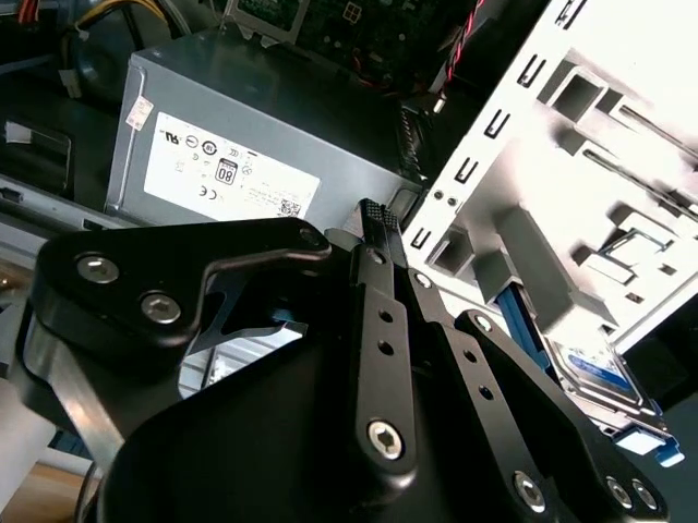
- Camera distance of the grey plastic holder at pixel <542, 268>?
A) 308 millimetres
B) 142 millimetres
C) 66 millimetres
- A
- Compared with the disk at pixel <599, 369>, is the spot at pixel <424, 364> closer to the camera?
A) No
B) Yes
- B
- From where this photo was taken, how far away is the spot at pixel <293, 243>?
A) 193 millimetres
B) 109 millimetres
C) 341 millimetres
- B
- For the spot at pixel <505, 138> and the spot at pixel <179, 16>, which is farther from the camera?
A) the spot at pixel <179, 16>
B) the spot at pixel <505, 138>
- A
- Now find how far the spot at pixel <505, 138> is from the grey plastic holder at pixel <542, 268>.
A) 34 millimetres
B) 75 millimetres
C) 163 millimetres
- C
